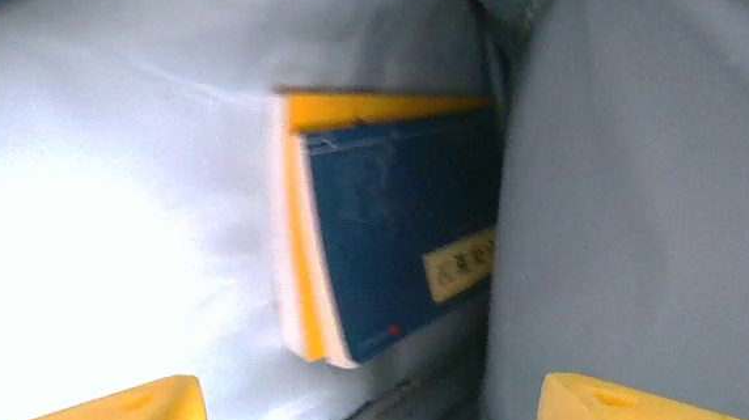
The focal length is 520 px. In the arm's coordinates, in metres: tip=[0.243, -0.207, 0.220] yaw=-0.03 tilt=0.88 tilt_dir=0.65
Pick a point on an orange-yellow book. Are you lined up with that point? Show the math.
Orange-yellow book: pixel (305, 288)
Going straight down, the gripper lands at: (94, 299)
Offset right in the image ≈ 0.088 m
Offset up in the image ≈ 0.001 m
Image right, in the arm's axes = (cos(yaw), sin(yaw)) = (cos(-0.03), sin(-0.03)) = (1.000, -0.030)
Image up, in the arm's axes = (-sin(yaw), cos(yaw)) = (0.030, 1.000)
Move = offset right · image right + offset up · image up = 0.088 · (1.000, -0.030) + 0.001 · (0.030, 1.000) = (0.088, -0.002) m
Goal = tip + move = (0.243, -0.207) + (0.088, -0.002) = (0.331, -0.209) m
Length of the move = √(0.088² + (-0.002)²) = 0.088 m
Lined up (within 0.02 m)? 0.088 ≥ 0.02, so no
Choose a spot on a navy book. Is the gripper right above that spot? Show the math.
Navy book: pixel (396, 229)
Going straight down, the gripper lands at: (94, 299)
Offset right in the image ≈ 0.141 m
Offset up in the image ≈ 0.029 m
Image right, in the arm's axes = (cos(yaw), sin(yaw)) = (cos(-0.03), sin(-0.03)) = (1.000, -0.030)
Image up, in the arm's axes = (-sin(yaw), cos(yaw)) = (0.030, 1.000)
Move = offset right · image right + offset up · image up = 0.141 · (1.000, -0.030) + 0.029 · (0.030, 1.000) = (0.142, 0.025) m
Goal = tip + move = (0.243, -0.207) + (0.142, 0.025) = (0.385, -0.182) m
Length of the move = √(0.142² + 0.025²) = 0.144 m
Lined up (within 0.02 m)? 0.144 ≥ 0.02, so no
